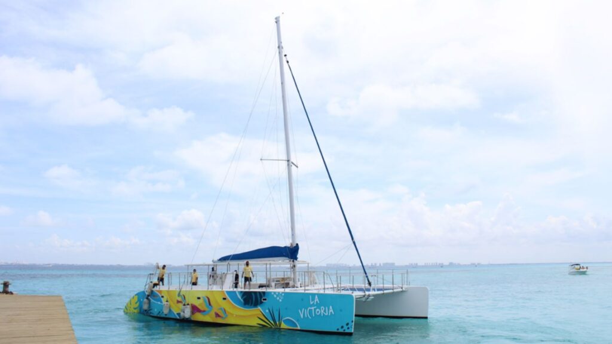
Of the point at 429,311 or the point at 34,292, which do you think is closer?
the point at 429,311

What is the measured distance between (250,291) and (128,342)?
13.0 ft

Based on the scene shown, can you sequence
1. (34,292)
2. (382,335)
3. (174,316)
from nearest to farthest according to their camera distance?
1. (382,335)
2. (174,316)
3. (34,292)

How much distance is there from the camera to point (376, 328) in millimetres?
16516

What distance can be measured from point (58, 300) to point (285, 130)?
9190 mm

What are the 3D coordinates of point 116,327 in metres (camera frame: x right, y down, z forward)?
(-7.03, 5.77, 18.48)

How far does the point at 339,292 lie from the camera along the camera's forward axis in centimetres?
1444

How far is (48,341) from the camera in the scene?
7.91 meters

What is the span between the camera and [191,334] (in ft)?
52.2

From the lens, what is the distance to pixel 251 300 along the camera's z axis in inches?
628

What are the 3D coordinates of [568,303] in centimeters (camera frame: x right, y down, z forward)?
(1468, 737, 2789)

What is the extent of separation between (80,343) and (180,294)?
13.8 feet

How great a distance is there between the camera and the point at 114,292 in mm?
40531

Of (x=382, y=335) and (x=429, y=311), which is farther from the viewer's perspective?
(x=429, y=311)

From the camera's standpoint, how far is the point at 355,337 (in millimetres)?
14742

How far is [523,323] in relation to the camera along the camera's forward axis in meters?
19.0

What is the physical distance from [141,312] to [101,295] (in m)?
18.2

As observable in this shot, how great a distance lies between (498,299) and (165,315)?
21164 millimetres

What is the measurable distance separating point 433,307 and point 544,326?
7.66 m

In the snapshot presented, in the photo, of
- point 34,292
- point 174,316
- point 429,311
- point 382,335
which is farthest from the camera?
point 34,292

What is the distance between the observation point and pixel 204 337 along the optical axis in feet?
50.3

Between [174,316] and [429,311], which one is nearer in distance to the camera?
[174,316]

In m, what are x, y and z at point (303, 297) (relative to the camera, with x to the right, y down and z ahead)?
(-0.06, 3.74, 14.83)
